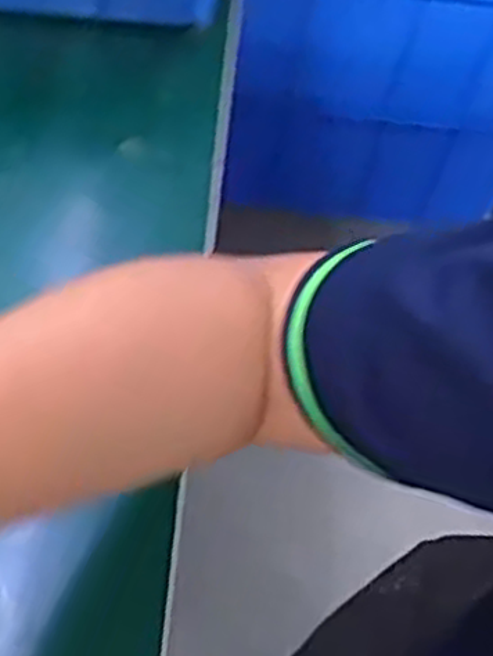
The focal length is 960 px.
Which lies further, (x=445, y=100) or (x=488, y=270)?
(x=445, y=100)

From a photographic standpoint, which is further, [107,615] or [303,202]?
[303,202]

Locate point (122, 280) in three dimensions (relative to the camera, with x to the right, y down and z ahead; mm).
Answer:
(-38, -15, 291)

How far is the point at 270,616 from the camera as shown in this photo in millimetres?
648

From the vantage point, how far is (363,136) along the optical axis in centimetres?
127.2

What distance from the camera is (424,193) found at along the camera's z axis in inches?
56.27

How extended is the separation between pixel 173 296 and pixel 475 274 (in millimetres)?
91

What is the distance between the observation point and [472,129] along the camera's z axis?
1.27 metres

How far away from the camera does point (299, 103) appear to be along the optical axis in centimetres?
120.8

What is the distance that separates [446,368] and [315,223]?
4.279 feet

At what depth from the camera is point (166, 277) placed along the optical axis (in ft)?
1.00

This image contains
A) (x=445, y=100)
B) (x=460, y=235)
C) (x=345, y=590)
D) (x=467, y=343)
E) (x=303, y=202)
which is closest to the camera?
(x=467, y=343)

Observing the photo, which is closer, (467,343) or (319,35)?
(467,343)

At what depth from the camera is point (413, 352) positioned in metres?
0.28

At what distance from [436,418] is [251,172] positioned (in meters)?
1.13

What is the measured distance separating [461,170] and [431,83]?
0.22 m

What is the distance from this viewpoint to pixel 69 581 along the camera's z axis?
36.4 centimetres

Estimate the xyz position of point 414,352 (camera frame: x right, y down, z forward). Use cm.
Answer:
(4.8, 0.7, 27.8)

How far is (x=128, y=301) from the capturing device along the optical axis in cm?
28.8

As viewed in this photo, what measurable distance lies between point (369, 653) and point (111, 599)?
0.581ft

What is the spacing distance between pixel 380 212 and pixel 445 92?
299mm

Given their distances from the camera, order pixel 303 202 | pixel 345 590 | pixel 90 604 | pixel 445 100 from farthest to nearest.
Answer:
pixel 303 202 → pixel 445 100 → pixel 345 590 → pixel 90 604

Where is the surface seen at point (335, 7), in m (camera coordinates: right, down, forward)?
(0.104, -0.371, 1.087)
